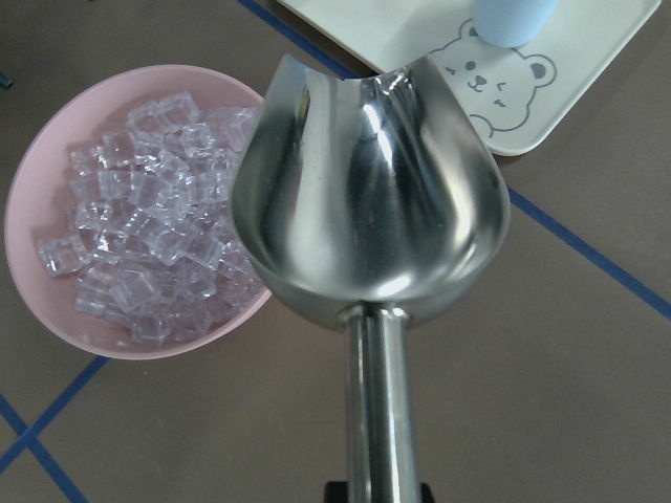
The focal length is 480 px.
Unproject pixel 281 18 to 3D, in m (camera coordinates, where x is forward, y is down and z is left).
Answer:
(0.450, -0.215, 0.051)

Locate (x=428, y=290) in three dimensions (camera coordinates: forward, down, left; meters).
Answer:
(0.142, 0.012, -0.027)

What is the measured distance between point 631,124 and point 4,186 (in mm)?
543

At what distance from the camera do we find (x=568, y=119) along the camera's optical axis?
0.40 metres

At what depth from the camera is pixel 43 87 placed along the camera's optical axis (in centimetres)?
45.9

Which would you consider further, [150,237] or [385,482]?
[150,237]

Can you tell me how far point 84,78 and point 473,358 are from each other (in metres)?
0.43

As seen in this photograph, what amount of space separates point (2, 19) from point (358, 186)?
518 millimetres

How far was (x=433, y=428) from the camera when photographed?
0.35 meters

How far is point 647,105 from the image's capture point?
39.3 centimetres

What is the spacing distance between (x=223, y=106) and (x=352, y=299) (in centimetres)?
26.6

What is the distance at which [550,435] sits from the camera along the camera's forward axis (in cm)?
34.2

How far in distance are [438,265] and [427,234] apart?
1.1cm

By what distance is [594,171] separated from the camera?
385mm

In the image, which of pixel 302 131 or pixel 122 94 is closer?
pixel 302 131

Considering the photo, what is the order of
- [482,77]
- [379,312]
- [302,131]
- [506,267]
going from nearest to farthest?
[379,312]
[302,131]
[506,267]
[482,77]

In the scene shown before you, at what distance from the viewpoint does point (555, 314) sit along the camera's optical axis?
362 mm

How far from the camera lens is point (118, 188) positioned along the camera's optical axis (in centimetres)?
35.5

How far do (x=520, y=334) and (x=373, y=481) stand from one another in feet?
0.93

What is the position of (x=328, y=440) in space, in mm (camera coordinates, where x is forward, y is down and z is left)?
(356, 140, 6)

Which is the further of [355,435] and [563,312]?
[563,312]

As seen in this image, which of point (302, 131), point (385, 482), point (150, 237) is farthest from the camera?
point (150, 237)

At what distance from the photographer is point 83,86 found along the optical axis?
1.494ft
